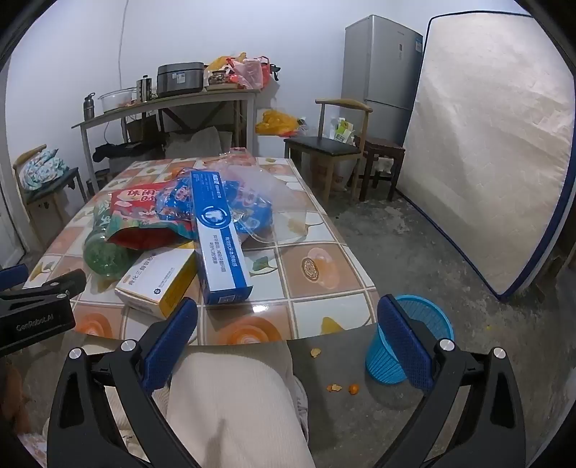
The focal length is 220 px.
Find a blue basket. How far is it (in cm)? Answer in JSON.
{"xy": [431, 317], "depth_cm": 53.3}
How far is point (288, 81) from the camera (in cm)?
189.7
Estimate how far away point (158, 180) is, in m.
0.54
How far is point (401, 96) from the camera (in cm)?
152.7
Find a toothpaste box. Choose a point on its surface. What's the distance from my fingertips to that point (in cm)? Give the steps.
Where the fingertips would meet: at (287, 298), depth ~ 12.9 cm
Toothpaste box: at (220, 238), depth ~ 24.4 cm
Forward = object depth - fingertip depth = 24.4 - 12.9 = 11.5 cm
Right of the fingertips ~ -7.5 cm
Down from the fingertips ~ -3.6 cm
Straight-line distance = sqrt(forward**2 + right**2 + down**2) = sqrt(11.5**2 + (-7.5)**2 + (-3.6)**2) = 14.2 cm
